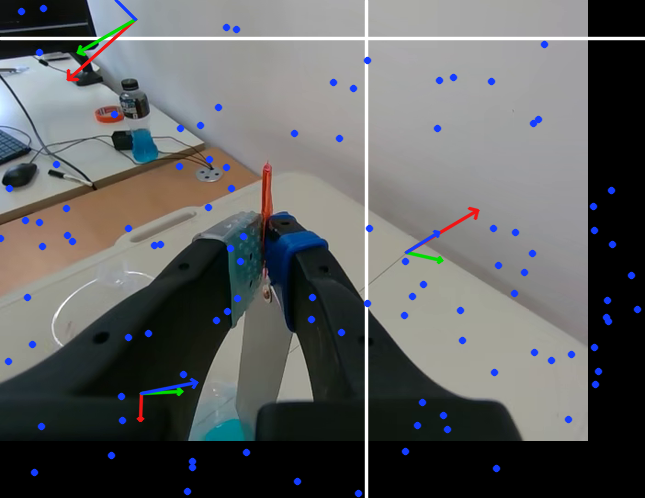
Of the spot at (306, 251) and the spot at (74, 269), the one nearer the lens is the spot at (306, 251).
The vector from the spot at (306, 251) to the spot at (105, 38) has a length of 65.1 inches.
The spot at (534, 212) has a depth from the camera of 21.4 inches.
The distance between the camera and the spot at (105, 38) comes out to 54.6 inches.
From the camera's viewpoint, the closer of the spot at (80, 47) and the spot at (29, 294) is the spot at (29, 294).
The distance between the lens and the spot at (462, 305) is 18.2 inches.
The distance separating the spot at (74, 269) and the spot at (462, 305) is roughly 19.7 inches.
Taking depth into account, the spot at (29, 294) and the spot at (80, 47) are 44.1 inches apart.
